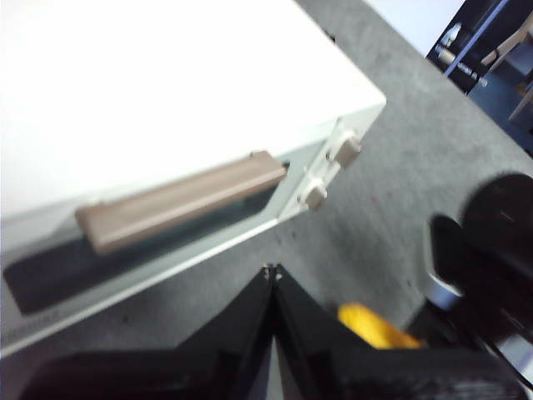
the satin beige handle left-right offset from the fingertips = left by 0.056 metres
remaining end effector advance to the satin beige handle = 0.105 metres
